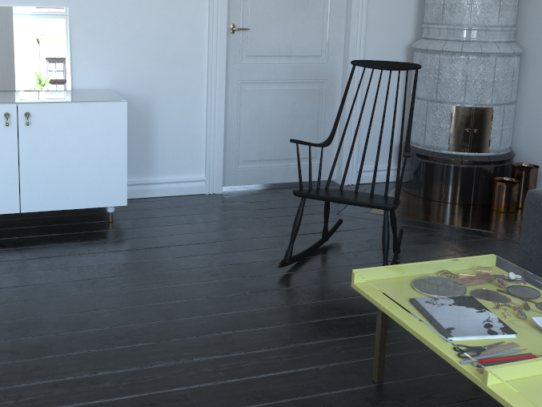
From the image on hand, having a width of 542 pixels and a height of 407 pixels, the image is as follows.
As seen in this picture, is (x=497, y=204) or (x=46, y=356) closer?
(x=46, y=356)

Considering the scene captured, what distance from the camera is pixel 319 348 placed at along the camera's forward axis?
2.81 metres

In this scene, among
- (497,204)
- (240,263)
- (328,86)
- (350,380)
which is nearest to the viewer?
(350,380)

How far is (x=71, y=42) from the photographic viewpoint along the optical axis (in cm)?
424

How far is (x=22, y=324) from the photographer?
2.85 meters

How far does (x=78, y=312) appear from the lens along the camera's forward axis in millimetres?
2992

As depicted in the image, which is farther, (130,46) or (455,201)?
(455,201)

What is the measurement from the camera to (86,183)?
13.0 ft

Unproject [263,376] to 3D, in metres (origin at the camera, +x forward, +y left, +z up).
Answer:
(2.58, 0.03, -0.61)

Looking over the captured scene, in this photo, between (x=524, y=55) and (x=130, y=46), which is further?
(x=524, y=55)

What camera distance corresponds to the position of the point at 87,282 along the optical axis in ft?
10.8

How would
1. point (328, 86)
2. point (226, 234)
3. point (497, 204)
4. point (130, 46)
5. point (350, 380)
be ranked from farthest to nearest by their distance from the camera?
point (328, 86)
point (497, 204)
point (130, 46)
point (226, 234)
point (350, 380)

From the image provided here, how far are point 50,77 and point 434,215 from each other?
101 inches

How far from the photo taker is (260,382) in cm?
254

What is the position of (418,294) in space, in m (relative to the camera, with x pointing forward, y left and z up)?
(10.68, -2.15, -1.31)

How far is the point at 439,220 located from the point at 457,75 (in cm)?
98

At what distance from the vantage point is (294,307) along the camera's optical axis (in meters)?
3.16

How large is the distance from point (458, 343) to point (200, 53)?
728 centimetres

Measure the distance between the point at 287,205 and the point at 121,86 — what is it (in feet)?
4.36

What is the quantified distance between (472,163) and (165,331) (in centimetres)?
273

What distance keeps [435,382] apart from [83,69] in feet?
9.36

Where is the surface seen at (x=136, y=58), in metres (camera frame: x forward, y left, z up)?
(4.42, 0.86, 0.93)

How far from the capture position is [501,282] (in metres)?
11.0
